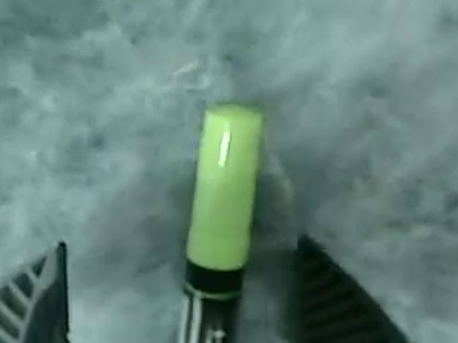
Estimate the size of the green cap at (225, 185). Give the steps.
Actual size: about 2.9 cm
Endpoints: (215, 269), (235, 105)
Apparent size = sqrt((235 - 215)^2 + (269 - 105)^2) = 165 px
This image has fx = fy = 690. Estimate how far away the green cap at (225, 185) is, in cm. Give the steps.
Distance from the camera = focal length * actual size / apparent size = 690 * 2.9 / 165 = 12.1 cm
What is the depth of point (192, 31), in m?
0.115
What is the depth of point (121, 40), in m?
0.117
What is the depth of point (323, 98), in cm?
11.6
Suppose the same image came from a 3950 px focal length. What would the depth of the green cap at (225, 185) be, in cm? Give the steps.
Distance from the camera = focal length * actual size / apparent size = 3950 * 2.9 / 165 = 69.4 cm
